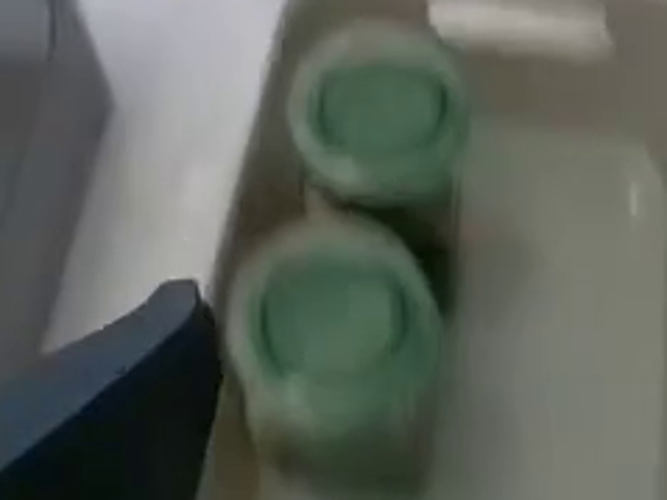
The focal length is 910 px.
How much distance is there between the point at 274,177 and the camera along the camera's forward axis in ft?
0.868

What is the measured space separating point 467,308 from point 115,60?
17.4 centimetres

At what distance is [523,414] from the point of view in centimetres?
29.1

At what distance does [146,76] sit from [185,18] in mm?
31

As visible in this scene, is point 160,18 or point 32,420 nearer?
point 32,420

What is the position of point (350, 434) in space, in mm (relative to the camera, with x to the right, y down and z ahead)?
(4, 37, 190)

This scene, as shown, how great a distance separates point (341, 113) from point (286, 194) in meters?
0.059

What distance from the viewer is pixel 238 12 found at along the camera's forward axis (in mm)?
370

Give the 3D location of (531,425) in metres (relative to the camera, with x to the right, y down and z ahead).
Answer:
(0.064, 0.056, 0.289)

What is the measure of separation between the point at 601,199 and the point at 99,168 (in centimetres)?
18.6

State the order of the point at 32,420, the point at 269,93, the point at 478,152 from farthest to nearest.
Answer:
the point at 478,152
the point at 269,93
the point at 32,420

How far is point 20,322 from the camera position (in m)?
0.301

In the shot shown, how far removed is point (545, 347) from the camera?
0.298m

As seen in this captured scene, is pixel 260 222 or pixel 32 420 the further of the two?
pixel 260 222

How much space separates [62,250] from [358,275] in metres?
0.170

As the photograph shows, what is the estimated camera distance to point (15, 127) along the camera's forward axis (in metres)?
0.356

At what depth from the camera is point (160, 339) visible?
91mm

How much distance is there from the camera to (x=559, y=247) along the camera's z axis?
31.1 centimetres

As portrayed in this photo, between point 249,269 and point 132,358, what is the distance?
11.3 centimetres

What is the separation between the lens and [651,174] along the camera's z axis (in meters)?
0.313

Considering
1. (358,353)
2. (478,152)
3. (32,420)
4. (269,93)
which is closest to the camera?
(32,420)

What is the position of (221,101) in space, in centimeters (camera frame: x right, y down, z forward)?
(-4.2, -5.8, 35.4)

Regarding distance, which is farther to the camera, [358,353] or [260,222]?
[260,222]
